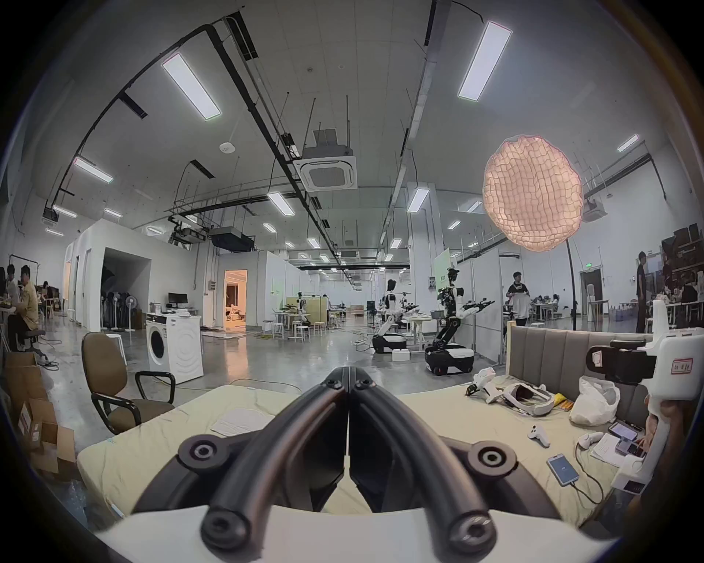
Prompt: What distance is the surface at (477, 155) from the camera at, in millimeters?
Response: 4618 mm

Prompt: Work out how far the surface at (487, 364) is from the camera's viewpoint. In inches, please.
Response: 104.2 in

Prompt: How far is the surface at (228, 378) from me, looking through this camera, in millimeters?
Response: 2327 mm

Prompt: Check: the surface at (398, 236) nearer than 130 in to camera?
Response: no

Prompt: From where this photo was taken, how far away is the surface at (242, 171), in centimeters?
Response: 543.8 cm

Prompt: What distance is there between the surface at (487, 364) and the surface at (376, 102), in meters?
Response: 5.475 m

